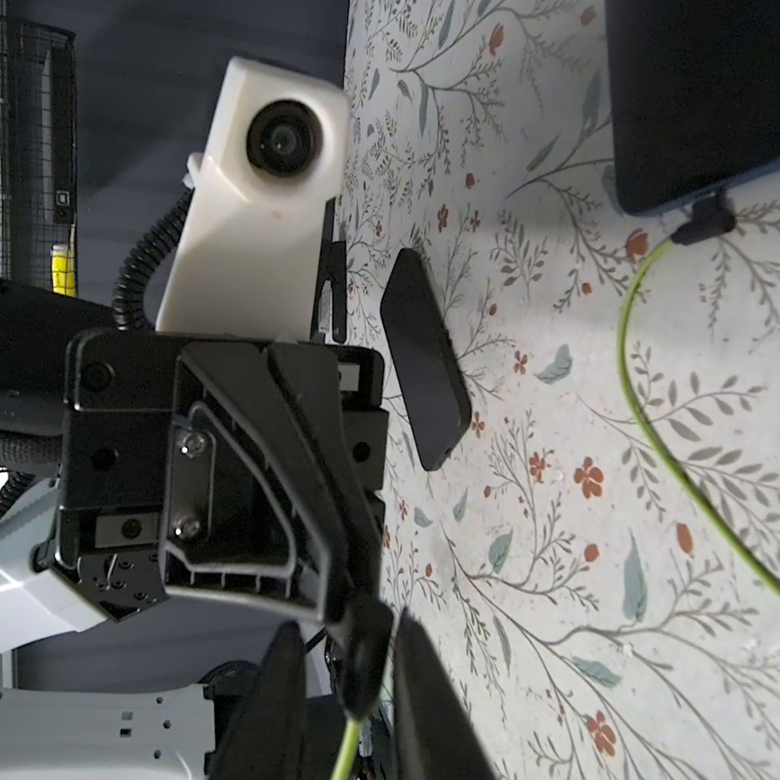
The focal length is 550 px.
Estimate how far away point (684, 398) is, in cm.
19.1
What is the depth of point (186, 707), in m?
0.428
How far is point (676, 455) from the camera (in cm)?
19.4
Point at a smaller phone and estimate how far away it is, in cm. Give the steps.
Location: (425, 362)
Edge pixels: (395, 258), (450, 450)
Size in the image = √((450 - 395)² + (450 - 258)²) = 200 px
Real size ≈ 14.6 cm
Distance = focal length · real size / size in the image = 550 · 14.6 / 200 = 40.1 cm
